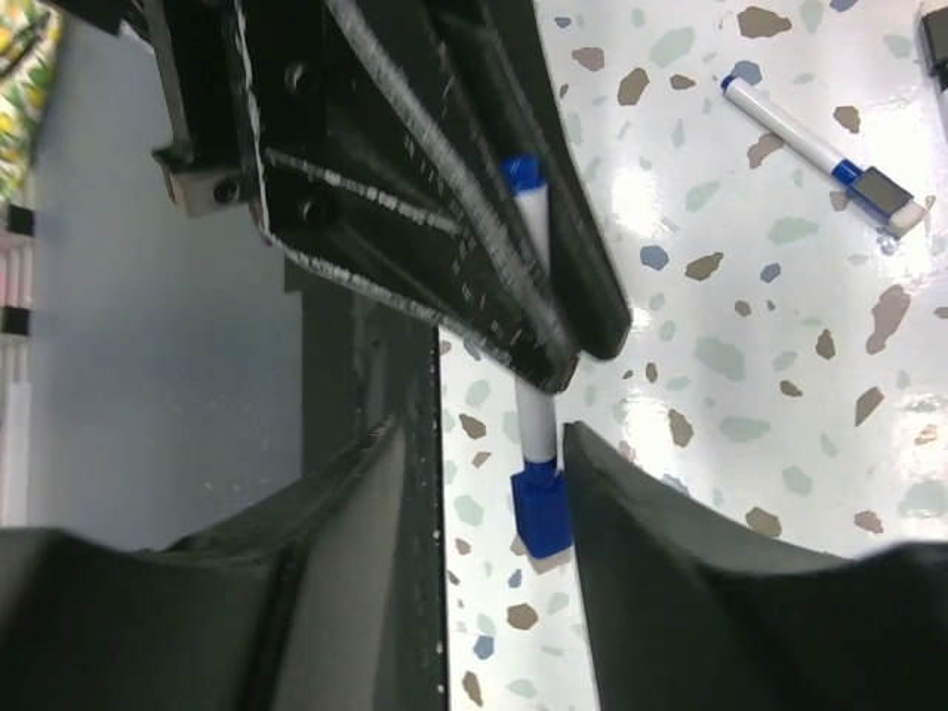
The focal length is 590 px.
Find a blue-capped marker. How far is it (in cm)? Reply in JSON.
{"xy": [886, 200], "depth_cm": 24.6}
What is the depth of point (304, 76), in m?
0.12
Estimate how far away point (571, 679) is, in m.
0.31
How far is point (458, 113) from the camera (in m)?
0.10
